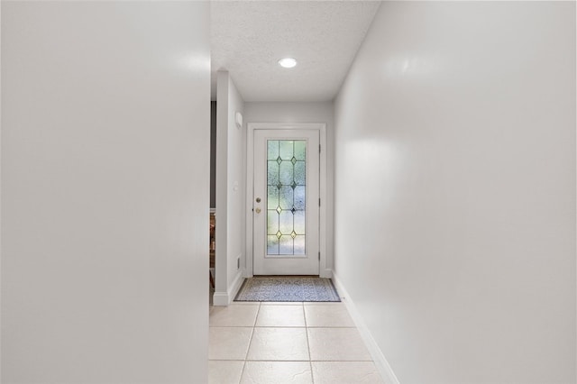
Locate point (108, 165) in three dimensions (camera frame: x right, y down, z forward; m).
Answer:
(-0.38, -0.06, 0.76)

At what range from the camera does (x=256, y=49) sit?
10.2ft

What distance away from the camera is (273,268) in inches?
188

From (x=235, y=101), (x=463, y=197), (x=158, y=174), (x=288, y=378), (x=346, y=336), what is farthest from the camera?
(x=235, y=101)

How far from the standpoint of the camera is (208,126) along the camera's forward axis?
5.27 feet

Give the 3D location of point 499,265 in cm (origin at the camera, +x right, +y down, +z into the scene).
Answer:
(60, 21, 101)

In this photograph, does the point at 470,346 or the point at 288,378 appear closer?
the point at 470,346

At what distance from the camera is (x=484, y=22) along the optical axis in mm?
1090

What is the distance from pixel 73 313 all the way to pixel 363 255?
241cm

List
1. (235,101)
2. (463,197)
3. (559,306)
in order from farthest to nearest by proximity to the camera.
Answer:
(235,101), (463,197), (559,306)

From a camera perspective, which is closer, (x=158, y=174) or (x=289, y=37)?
(x=158, y=174)

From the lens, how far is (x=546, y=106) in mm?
833

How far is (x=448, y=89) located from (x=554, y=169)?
0.61 m

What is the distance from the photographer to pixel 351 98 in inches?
135

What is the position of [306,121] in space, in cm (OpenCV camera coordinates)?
(23, -94, 475)

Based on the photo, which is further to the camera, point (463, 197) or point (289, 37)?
point (289, 37)

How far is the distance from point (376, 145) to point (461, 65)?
1.21m

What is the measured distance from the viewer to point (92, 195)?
70 centimetres

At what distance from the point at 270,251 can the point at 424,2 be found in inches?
146

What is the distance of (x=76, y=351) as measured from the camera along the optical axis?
2.16ft

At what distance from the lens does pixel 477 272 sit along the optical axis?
3.72 feet

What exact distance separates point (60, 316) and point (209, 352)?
80.2 inches

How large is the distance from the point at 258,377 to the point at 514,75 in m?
1.99
